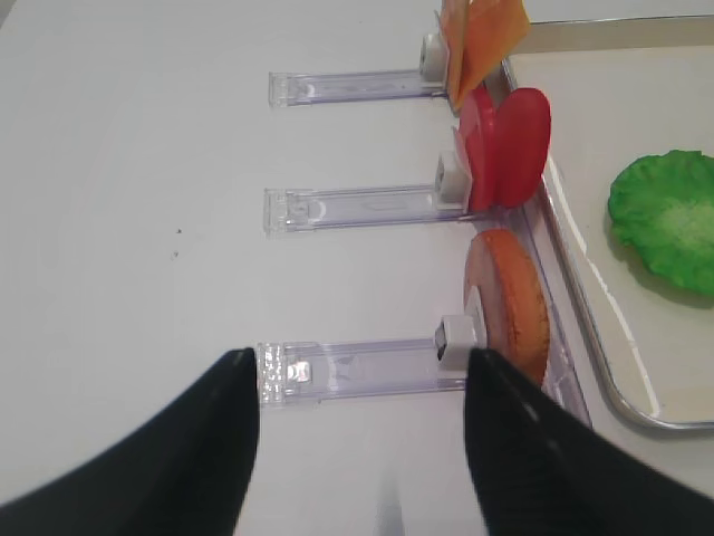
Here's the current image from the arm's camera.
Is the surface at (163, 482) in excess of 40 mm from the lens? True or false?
true
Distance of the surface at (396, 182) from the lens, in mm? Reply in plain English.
From the viewpoint of this photo, the surface at (396, 182) is 416 mm away.
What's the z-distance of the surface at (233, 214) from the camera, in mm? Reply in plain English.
Measured from the camera, the surface at (233, 214) is 401 mm away.
